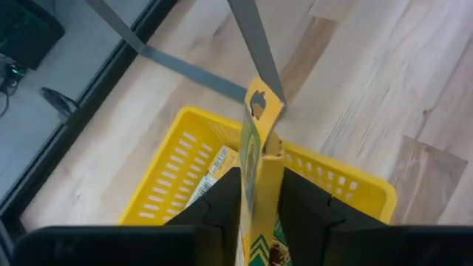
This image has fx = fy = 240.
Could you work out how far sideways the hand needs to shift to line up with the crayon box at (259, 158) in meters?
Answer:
0.003 m to the left
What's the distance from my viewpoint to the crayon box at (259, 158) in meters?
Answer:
0.077 m
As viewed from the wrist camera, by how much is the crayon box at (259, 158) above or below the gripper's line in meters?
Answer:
0.022 m up
